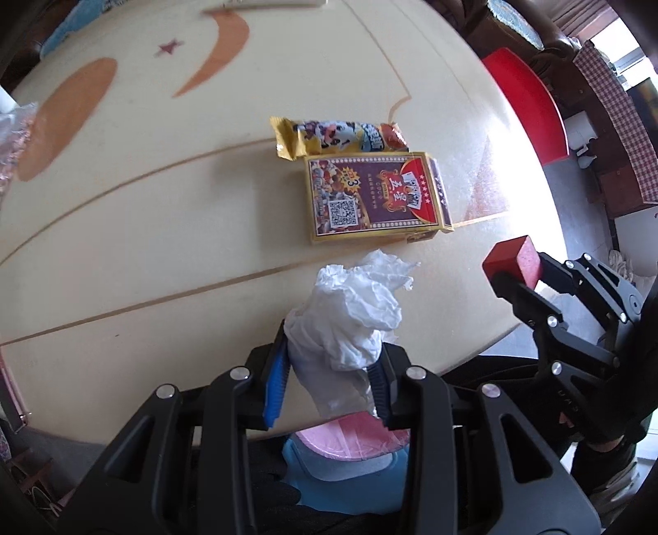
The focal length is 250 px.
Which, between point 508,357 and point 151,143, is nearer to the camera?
point 151,143

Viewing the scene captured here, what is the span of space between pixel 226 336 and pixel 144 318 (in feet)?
0.218

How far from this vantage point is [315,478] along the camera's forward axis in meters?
0.419

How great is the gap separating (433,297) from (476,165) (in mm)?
149

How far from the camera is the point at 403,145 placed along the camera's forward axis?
169mm

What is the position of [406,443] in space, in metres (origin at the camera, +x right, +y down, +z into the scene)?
(0.141, 0.327, 0.364)

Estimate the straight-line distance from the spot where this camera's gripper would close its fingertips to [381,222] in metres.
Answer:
0.075

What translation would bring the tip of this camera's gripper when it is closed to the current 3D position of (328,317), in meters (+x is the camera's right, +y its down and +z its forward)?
(0.000, -0.016, -0.040)

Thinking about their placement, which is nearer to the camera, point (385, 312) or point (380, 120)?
point (385, 312)

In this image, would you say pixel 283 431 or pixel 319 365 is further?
pixel 283 431

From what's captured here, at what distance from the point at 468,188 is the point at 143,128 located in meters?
0.309

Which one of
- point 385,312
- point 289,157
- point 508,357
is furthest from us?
point 508,357

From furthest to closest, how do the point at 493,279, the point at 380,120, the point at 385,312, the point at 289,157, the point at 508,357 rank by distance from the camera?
the point at 508,357 > the point at 380,120 > the point at 289,157 > the point at 493,279 > the point at 385,312

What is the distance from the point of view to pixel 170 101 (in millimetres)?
162

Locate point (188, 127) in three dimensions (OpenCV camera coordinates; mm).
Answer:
(-117, -114, 164)

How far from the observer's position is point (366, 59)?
0.680 ft

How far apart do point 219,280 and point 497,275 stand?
0.179m

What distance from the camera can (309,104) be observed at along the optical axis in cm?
18.7

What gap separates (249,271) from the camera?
0.164 meters

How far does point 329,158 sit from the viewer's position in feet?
0.525

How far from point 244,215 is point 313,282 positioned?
67mm

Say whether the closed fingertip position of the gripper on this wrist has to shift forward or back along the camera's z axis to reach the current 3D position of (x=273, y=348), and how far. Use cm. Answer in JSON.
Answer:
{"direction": "back", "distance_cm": 3.6}

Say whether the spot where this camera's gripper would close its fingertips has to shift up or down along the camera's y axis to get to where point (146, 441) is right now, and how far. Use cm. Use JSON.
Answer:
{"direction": "down", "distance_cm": 1.7}

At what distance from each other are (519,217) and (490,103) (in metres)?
0.171

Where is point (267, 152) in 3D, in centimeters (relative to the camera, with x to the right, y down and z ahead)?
(-4.7, -8.6, 17.5)

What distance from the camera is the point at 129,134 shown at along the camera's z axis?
0.498 feet

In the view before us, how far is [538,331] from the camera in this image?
0.342 feet
